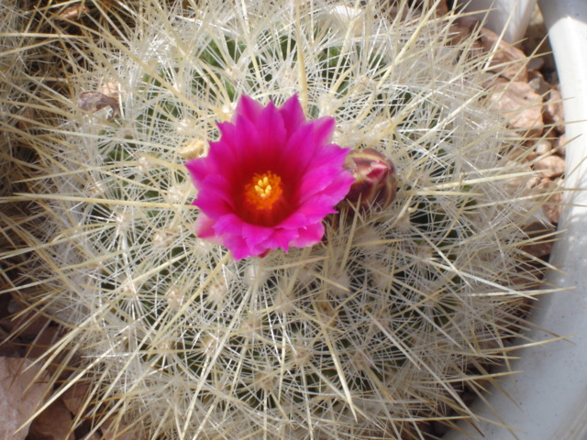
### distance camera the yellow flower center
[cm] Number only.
17.3

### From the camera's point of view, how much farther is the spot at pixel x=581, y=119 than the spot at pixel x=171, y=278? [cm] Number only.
6.2

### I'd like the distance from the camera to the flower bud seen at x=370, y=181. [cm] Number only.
17.0

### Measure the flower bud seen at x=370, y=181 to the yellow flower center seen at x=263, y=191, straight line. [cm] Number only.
2.0

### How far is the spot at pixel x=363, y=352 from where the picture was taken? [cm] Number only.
18.6

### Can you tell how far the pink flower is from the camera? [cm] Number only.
17.5

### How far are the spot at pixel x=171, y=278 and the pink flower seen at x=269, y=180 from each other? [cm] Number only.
2.8

